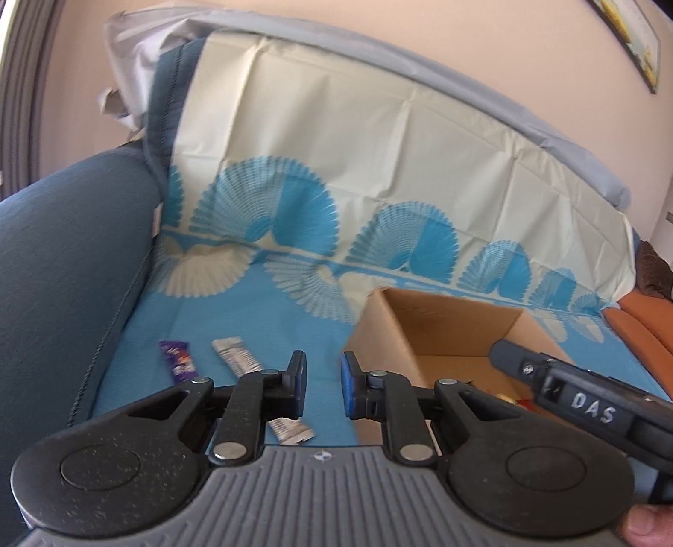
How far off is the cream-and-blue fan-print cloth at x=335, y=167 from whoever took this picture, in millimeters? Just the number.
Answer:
568
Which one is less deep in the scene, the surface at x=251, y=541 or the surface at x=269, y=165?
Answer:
surface at x=251, y=541
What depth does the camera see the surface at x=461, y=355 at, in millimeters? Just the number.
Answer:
472
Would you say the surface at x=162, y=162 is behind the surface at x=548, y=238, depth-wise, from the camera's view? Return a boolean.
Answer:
false
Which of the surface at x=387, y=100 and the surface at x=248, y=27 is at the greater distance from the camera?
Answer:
surface at x=387, y=100
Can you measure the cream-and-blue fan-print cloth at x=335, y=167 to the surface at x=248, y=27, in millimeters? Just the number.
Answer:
329
